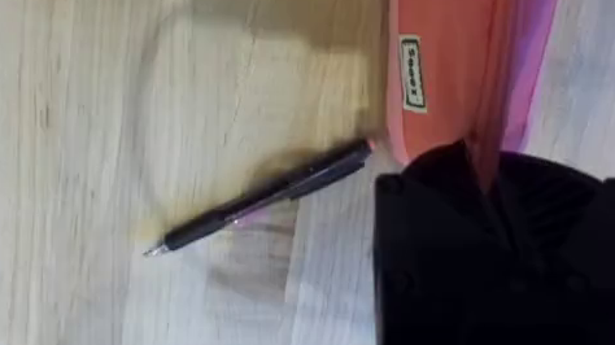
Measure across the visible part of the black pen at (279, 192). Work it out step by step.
Physical size ≈ 14.7 cm
Edge pixels: (148, 256), (373, 147)
Size in pixels = √((373 − 148)² + (256 − 147)²) = 250 px
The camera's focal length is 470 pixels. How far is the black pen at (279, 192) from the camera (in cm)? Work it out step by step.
Depth = focal length × physical size / size in pixels = 470 × 14.7 / 250 = 27.6 cm
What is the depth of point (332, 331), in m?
0.29
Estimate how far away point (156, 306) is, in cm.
28.1
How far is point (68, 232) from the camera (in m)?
0.27
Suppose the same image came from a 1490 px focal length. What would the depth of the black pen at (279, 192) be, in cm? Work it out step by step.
Depth = focal length × physical size / size in pixels = 1490 × 14.7 / 250 = 87.6 cm
